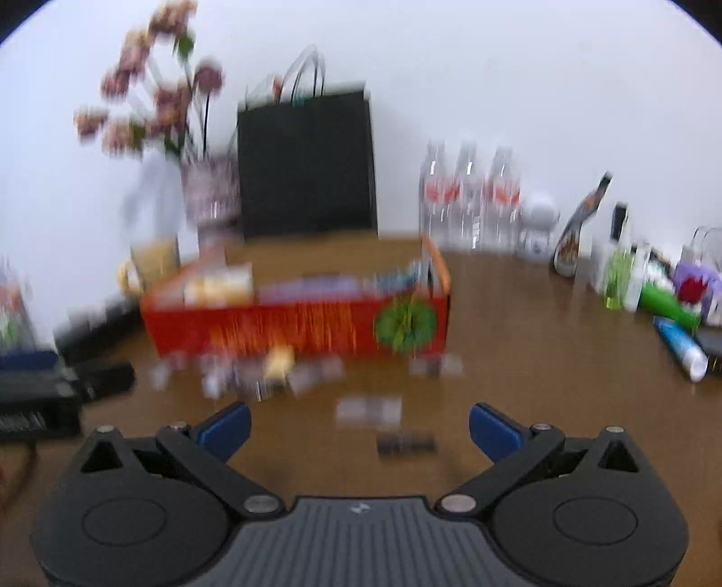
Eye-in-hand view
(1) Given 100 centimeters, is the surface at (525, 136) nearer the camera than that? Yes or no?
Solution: yes
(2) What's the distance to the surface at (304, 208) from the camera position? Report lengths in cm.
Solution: Around 55.9 centimeters.
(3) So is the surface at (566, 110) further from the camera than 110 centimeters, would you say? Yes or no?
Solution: no
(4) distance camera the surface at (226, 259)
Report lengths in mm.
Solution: Around 455 millimeters.
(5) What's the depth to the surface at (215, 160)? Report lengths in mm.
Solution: It's about 543 millimeters away.
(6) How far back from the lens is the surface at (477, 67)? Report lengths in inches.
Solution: I'd say 17.9 inches.
